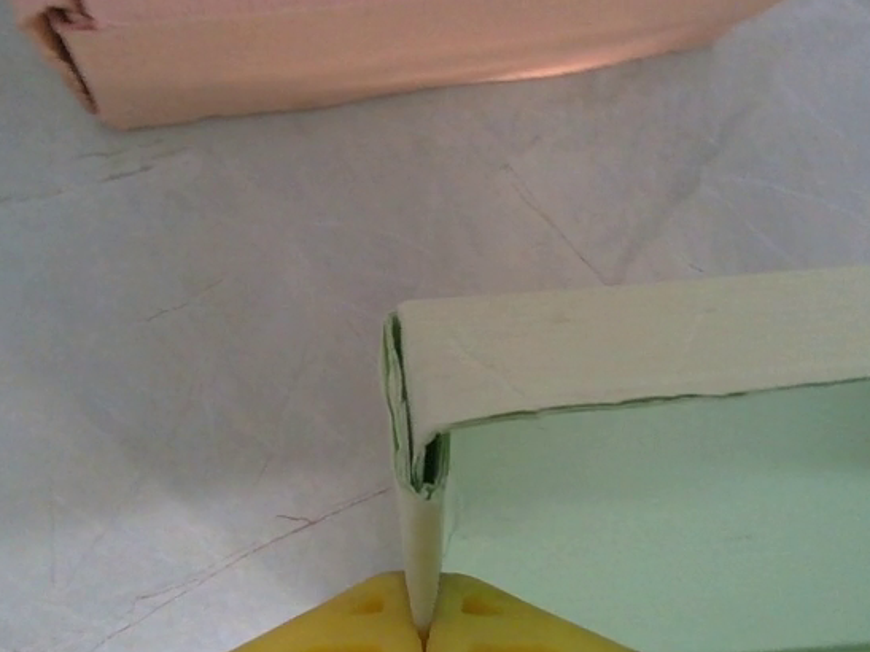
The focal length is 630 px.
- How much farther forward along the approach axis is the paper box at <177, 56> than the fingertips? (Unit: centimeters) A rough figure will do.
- 4cm from the fingertips.
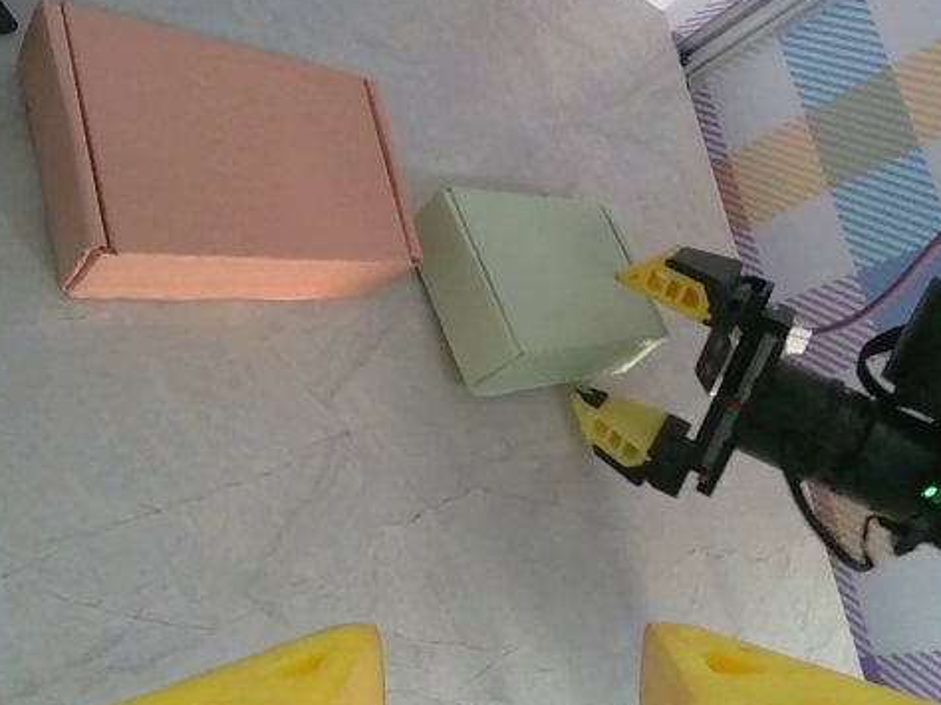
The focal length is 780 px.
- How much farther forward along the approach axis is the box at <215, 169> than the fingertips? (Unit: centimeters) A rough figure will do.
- 25cm from the fingertips.
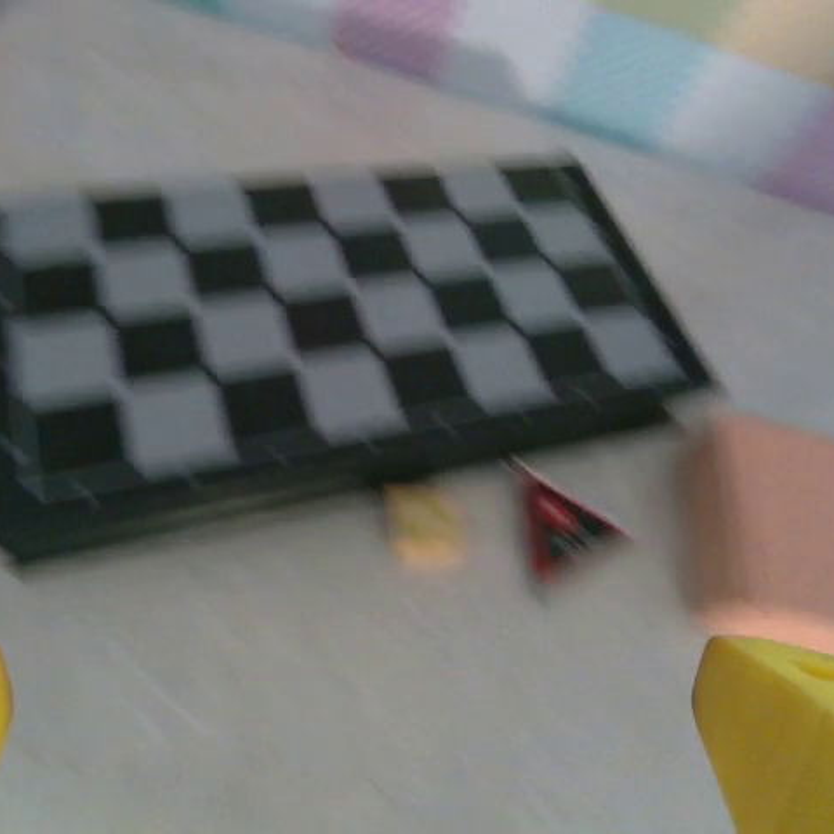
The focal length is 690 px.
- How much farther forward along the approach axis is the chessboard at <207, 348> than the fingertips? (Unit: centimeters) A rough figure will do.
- 23cm from the fingertips.
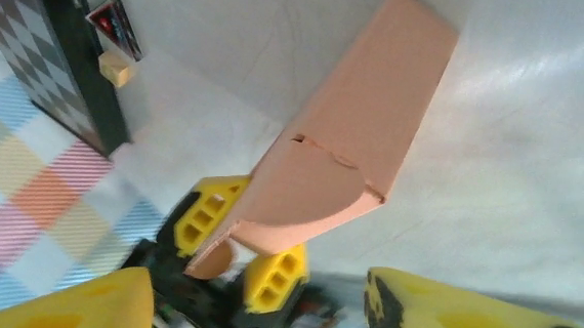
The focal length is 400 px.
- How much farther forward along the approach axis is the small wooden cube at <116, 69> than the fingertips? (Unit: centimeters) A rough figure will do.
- 35cm from the fingertips.
